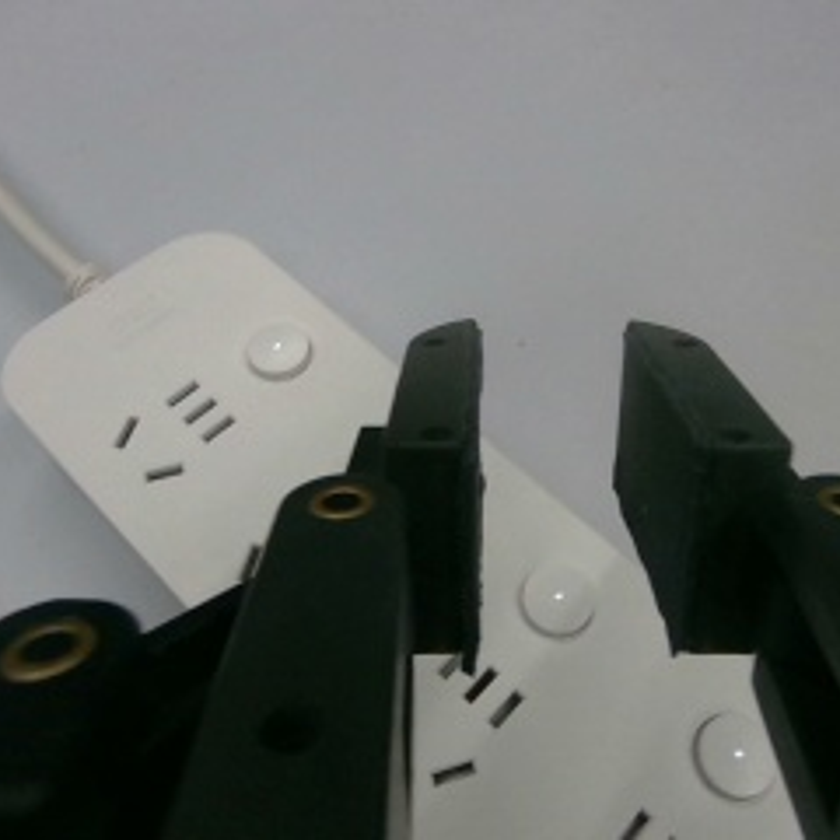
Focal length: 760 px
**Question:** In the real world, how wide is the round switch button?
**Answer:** Approx. 14 mm.

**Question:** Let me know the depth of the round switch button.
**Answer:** Approx. 149 mm.

